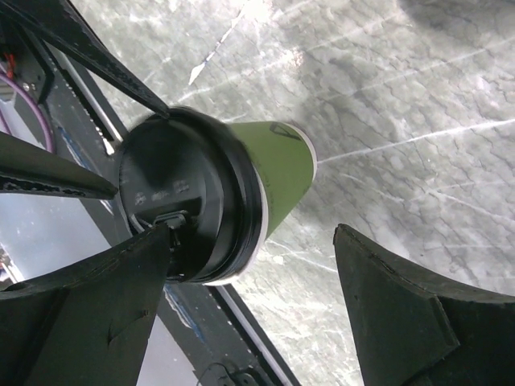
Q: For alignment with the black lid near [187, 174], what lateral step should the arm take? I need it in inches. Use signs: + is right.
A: -1.1
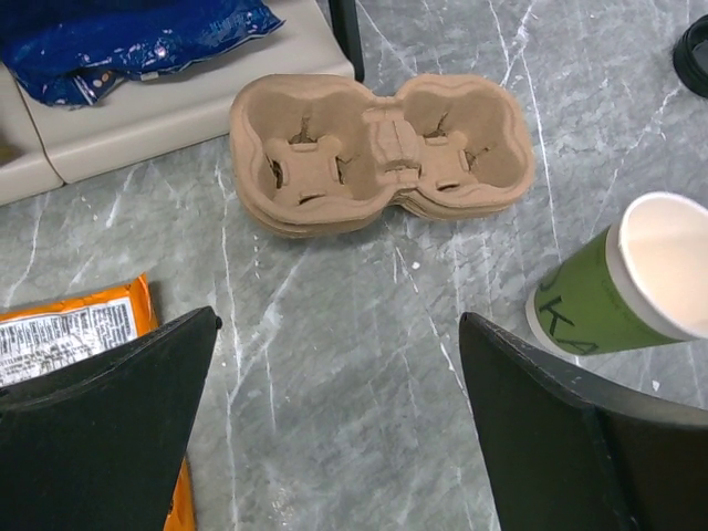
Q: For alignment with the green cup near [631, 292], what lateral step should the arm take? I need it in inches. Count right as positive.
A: 6.0
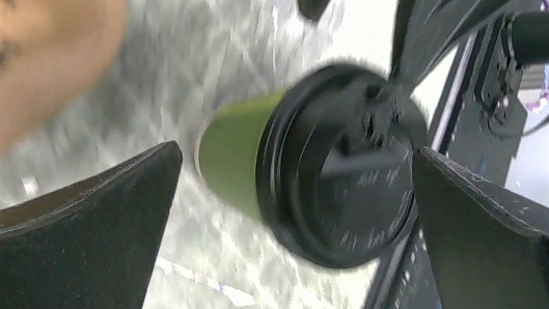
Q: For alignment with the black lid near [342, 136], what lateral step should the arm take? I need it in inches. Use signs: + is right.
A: 0.7
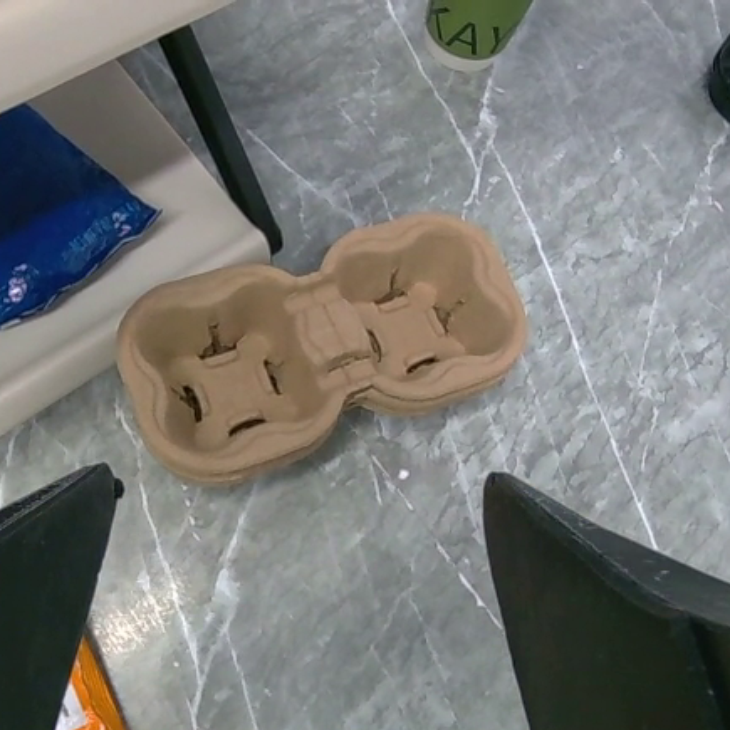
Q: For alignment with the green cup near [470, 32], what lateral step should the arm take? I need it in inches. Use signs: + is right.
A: 4.2
